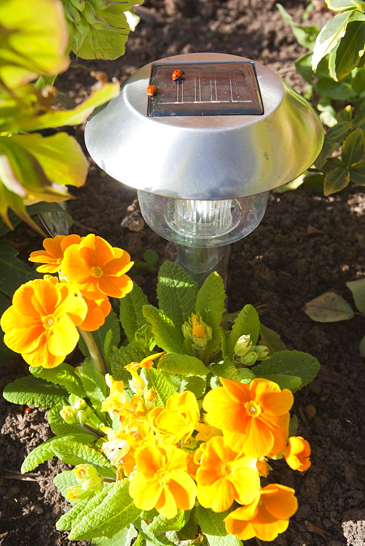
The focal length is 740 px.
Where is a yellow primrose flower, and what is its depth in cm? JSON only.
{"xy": [162, 481], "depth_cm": 36.4}
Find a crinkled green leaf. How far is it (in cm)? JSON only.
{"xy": [212, 310], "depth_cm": 46.4}
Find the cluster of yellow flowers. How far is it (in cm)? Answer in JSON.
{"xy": [206, 450], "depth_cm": 35.5}
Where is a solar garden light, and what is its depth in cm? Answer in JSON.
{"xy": [205, 148], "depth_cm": 39.2}
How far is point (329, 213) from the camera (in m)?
0.68
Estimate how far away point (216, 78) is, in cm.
43.8
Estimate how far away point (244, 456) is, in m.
0.36
